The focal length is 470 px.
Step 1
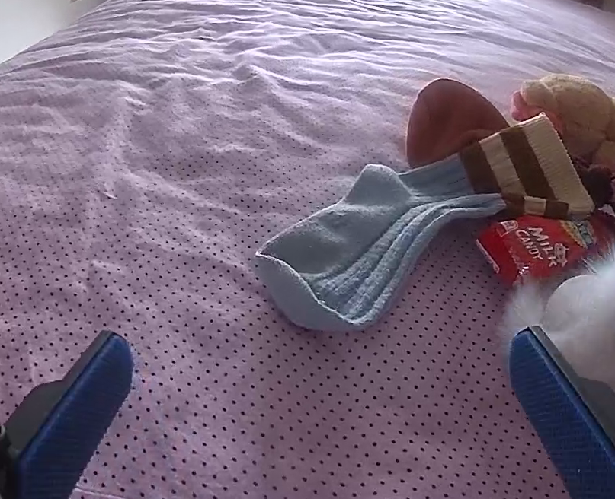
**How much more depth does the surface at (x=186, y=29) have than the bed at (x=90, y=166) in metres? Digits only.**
0.223

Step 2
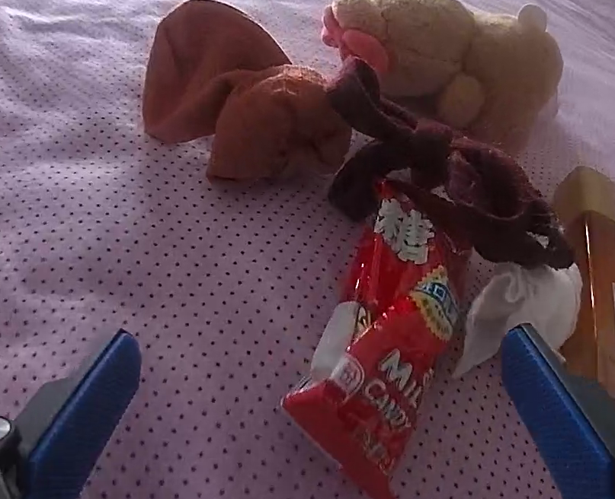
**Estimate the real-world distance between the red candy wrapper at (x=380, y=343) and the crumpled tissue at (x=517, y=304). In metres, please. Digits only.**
0.045

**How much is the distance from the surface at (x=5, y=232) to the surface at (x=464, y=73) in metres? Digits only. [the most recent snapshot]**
0.211

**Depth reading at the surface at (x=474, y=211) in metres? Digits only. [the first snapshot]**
0.211

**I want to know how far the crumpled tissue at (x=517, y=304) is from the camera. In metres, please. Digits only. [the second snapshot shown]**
0.126

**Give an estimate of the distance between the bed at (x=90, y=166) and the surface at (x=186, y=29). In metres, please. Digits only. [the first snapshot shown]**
0.296

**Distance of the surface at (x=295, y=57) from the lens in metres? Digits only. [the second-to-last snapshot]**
0.415

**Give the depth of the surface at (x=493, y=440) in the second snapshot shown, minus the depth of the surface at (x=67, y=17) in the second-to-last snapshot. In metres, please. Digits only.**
-1.477

